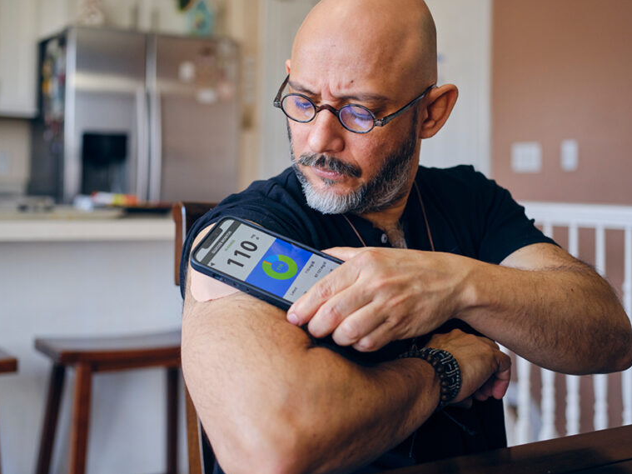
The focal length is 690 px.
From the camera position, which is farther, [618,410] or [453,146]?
[453,146]

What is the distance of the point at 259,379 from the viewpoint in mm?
682

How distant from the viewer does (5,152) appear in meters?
4.22

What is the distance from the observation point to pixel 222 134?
396cm

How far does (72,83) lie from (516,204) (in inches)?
117

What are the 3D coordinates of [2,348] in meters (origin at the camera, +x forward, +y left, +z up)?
(2.02, 0.92, -0.33)

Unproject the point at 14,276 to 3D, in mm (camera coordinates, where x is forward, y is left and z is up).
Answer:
(2033, 891, -118)

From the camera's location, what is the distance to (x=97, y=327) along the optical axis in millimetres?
2174

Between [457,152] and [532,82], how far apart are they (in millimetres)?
603

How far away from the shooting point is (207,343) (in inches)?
28.8

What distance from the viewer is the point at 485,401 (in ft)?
3.26

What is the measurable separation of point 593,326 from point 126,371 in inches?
63.6

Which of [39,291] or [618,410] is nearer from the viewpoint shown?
[39,291]

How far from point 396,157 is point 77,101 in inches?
118

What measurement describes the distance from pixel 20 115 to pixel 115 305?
239cm

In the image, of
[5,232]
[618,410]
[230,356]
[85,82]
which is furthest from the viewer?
[85,82]

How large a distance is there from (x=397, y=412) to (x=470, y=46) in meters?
3.33

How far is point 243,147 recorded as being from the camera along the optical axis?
4.19 metres

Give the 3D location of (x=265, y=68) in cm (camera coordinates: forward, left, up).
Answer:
(418, 31, 102)

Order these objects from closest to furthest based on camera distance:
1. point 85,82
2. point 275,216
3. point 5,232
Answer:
point 275,216 < point 5,232 < point 85,82

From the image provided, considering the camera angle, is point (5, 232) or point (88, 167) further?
point (88, 167)

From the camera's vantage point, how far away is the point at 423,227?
1.07 metres

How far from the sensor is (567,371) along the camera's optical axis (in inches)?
38.7
